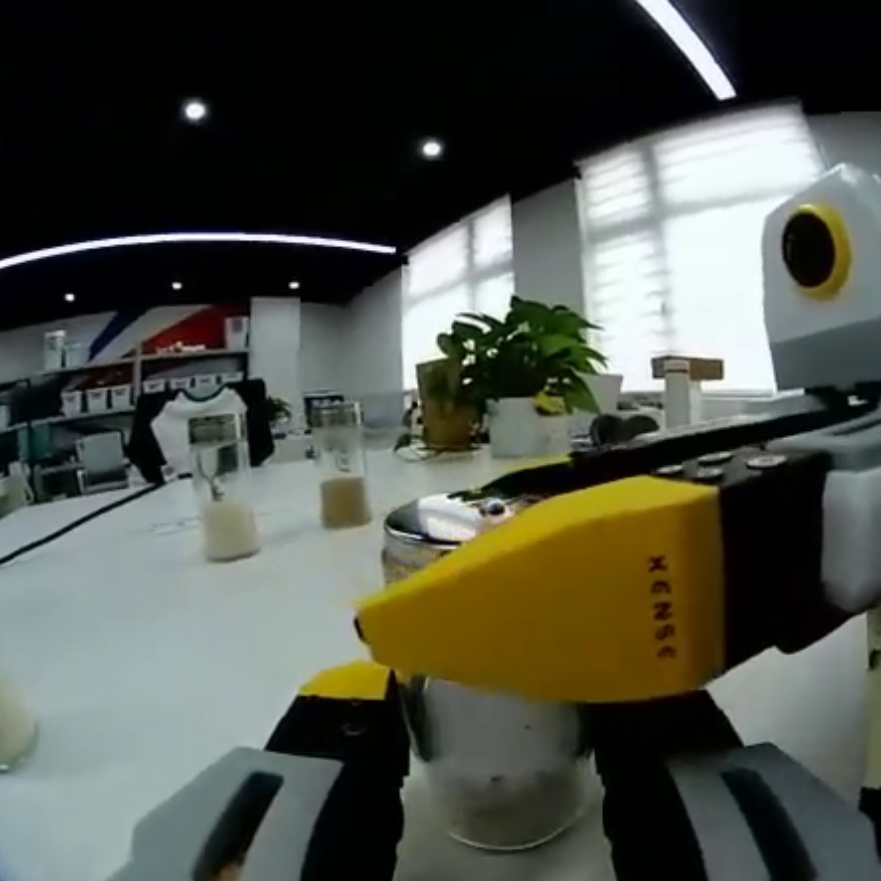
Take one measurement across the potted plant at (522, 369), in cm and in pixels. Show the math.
Physical size ≈ 32.9 cm
Edge pixels: (471, 409), (586, 320)
Apparent size = √((586 - 471)² + (409 - 320)²) = 145 px
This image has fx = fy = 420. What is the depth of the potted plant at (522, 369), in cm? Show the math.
Depth = focal length × physical size / apparent size = 420 × 32.9 / 145 = 95.3 cm
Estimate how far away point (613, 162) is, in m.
2.20
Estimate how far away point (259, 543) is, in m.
0.33
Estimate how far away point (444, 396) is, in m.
0.88
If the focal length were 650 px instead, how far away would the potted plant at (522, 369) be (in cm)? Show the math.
Depth = focal length × physical size / apparent size = 650 × 32.9 / 145 = 147.5 cm
